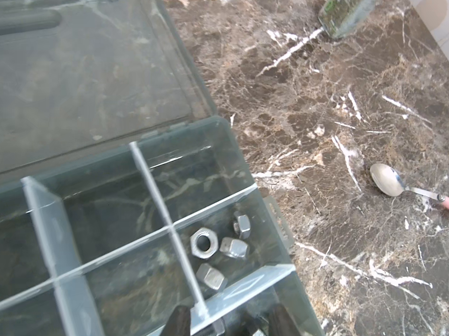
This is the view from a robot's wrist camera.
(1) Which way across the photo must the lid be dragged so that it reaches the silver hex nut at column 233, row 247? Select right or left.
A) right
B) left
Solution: A) right
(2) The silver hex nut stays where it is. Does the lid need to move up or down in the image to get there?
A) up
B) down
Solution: B) down
